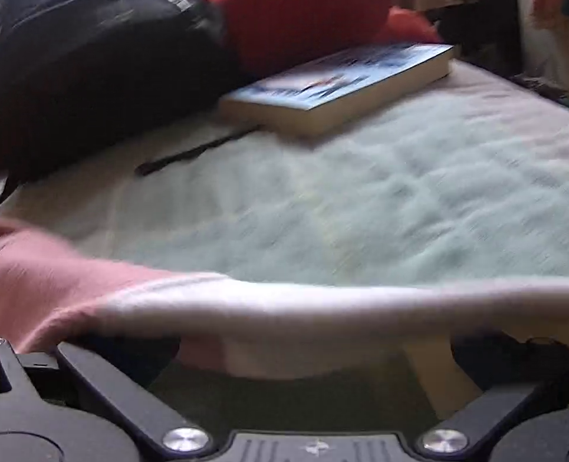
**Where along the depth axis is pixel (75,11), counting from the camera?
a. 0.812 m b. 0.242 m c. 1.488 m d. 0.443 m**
d

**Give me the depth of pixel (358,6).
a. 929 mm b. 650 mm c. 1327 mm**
b

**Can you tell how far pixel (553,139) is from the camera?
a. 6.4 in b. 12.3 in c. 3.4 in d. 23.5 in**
b

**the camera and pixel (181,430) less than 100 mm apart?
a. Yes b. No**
a

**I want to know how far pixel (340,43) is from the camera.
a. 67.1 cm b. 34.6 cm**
a

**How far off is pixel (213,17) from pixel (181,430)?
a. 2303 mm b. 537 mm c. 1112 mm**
b

